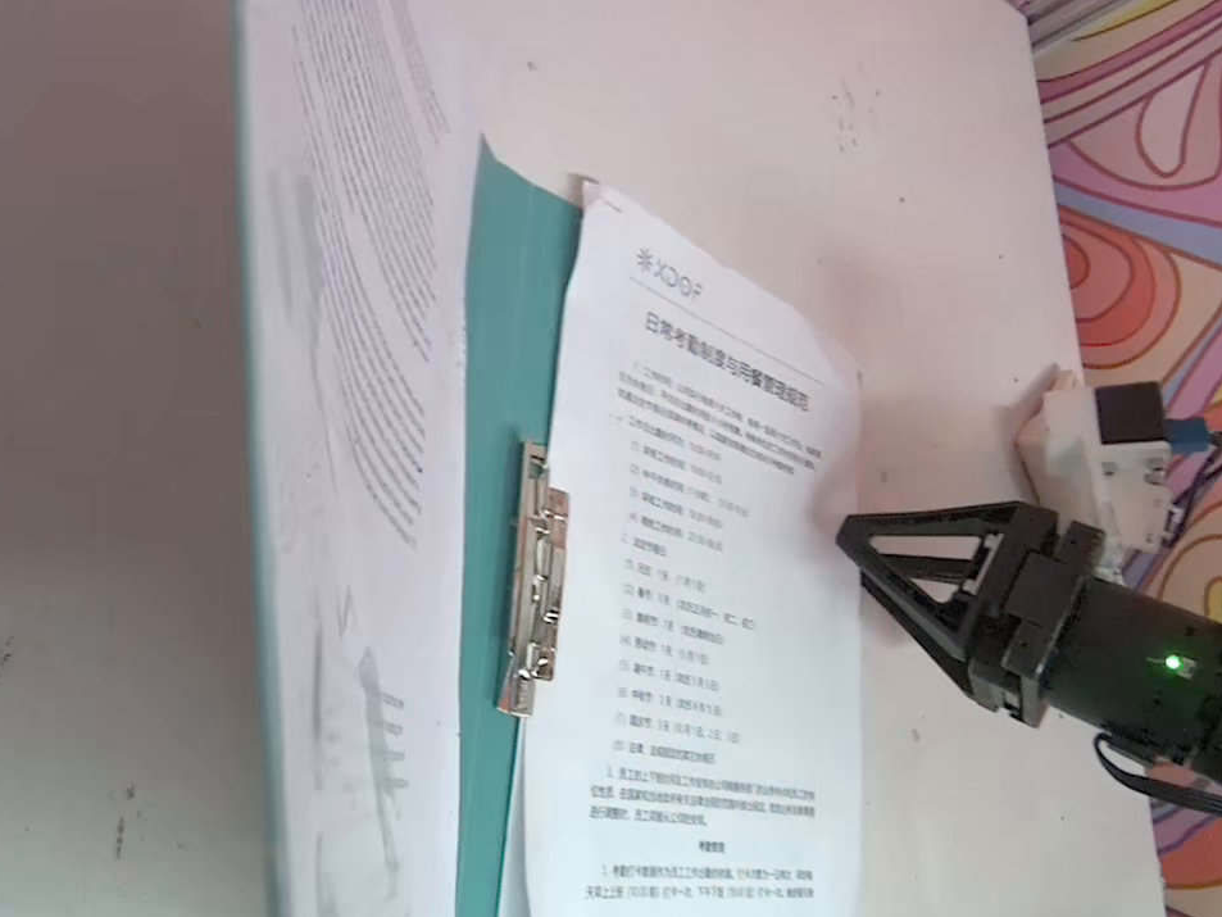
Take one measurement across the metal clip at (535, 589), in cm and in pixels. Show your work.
True size ≈ 8.8 cm
Opposite edges: (524, 715), (547, 470)
Size in pixels = sqrt((547 - 524)^2 + (715 - 470)^2) = 246 px
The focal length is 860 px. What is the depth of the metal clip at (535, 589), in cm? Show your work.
Depth = focal length * true size / size in pixels = 860 * 8.8 / 246 = 30.8 cm
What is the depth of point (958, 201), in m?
0.598
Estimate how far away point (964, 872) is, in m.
0.481
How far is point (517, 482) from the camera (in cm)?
33.1
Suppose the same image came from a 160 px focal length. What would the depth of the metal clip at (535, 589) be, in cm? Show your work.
Depth = focal length * true size / size in pixels = 160 * 8.8 / 246 = 5.7 cm
